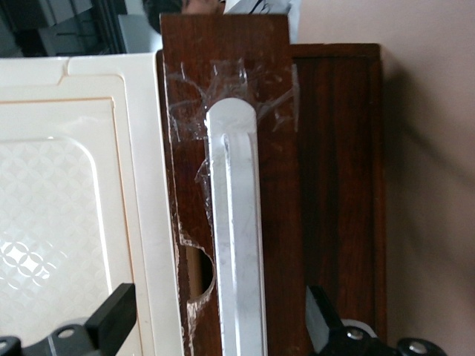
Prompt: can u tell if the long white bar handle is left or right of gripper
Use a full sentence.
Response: The long white bar handle is positioned to the gripper's right.

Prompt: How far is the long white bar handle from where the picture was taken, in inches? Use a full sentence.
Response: The long white bar handle lies at roughly 5.7 inches from the camera.

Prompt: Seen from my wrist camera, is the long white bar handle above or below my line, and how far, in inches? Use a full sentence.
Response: Aligning the fingers with the long white bar handle, as seen in the wrist camera, takes a vertical move of 1.1 inches up.

